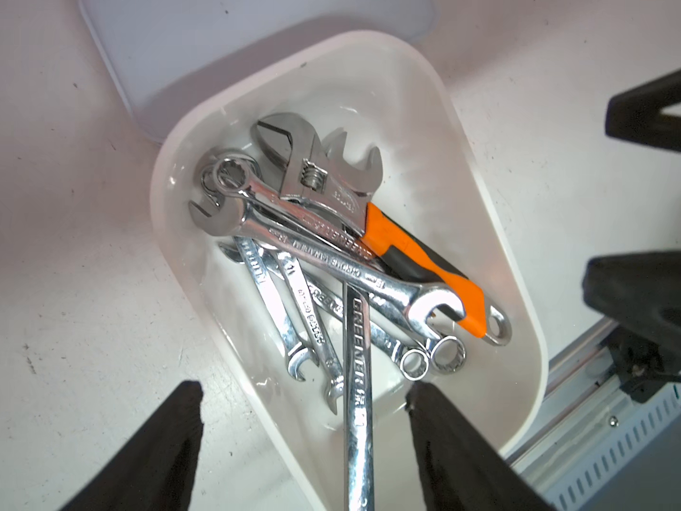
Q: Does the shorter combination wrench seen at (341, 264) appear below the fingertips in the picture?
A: No.
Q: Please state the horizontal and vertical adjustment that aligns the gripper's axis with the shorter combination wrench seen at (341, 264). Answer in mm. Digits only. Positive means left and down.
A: -22, 20
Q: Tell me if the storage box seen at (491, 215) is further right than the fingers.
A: Yes.
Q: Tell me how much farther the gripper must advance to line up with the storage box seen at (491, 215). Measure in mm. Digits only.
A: 107
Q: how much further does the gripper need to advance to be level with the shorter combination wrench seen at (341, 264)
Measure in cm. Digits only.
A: 9.7
